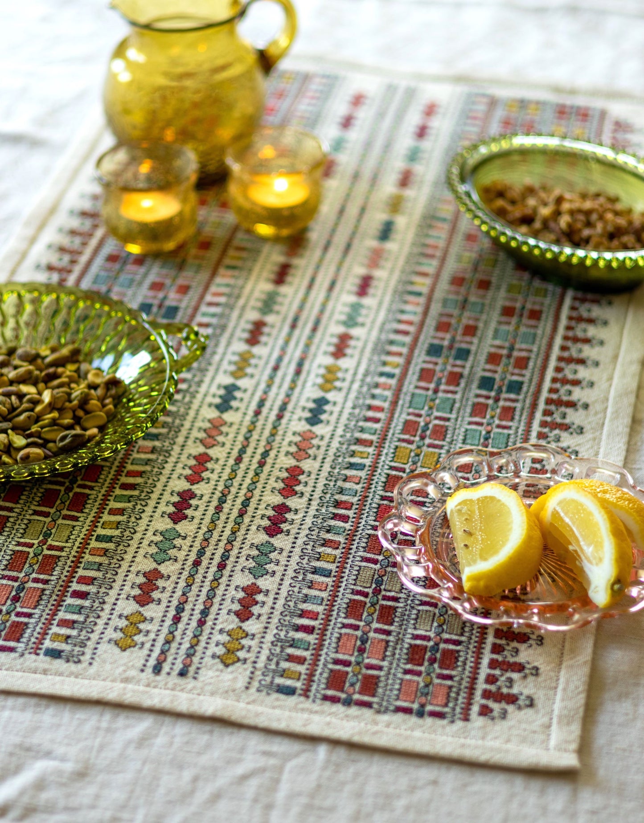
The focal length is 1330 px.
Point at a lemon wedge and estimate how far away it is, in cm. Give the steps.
Location: (586, 539)
Edges: (553, 486), (621, 595)
Size in the image = sqrt((621 - 553)**2 + (595 - 486)**2) = 128 px
Real size ~ 6.5 cm
Distance from the camera = focal length * real size / size in the image = 1330 * 6.5 / 128 = 67.5 cm
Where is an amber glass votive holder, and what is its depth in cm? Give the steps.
Location: (276, 179)
Edges: (263, 236), (288, 126)
Size in the image = sqrt((288 - 263)**2 + (236 - 126)**2) = 113 px
Real size ~ 7.6 cm
Distance from the camera = focal length * real size / size in the image = 1330 * 7.6 / 113 = 89.5 cm
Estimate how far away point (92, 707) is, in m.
0.660
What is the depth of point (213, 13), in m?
0.916
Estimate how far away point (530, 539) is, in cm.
66.9
